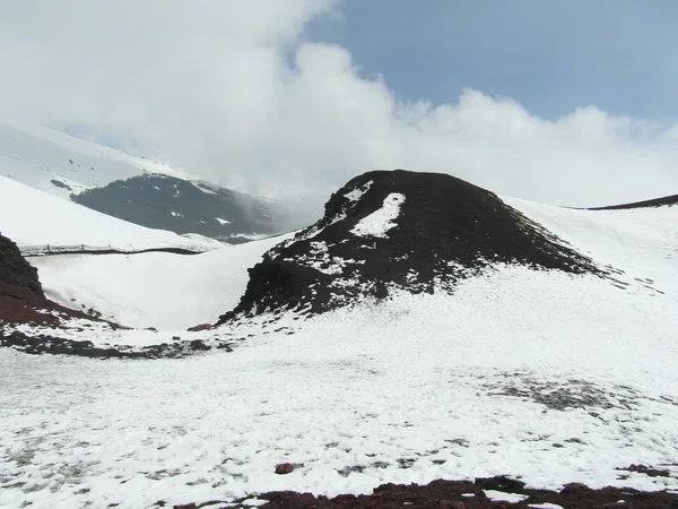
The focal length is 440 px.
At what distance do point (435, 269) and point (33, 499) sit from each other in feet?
98.7

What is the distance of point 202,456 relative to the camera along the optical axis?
10383 mm

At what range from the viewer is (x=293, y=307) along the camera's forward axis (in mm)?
31203

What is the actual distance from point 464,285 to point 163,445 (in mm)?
25893

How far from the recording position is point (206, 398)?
15.4 meters

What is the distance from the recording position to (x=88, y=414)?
13367 mm

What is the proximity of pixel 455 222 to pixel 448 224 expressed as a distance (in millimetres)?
1089

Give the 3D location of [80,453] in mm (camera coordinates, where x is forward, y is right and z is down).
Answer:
(10508, -6102, 4687)

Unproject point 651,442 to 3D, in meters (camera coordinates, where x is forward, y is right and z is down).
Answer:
(10.90, 7.66, 4.61)

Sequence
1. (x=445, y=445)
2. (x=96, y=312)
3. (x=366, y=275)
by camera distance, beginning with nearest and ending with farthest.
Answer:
(x=445, y=445) < (x=366, y=275) < (x=96, y=312)

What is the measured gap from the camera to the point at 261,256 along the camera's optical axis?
53281 mm

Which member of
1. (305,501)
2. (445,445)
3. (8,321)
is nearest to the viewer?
(305,501)

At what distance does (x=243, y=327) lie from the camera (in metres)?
30.3

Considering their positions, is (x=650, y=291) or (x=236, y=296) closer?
(x=650, y=291)

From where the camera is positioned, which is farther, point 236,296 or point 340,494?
point 236,296

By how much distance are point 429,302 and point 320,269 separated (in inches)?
358

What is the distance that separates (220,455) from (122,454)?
2.34 meters

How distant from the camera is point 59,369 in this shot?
19328mm

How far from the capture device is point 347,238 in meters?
39.1

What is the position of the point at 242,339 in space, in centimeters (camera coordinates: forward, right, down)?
(2719, -591, 522)

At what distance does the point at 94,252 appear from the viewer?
57250mm

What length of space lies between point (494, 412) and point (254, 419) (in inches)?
283
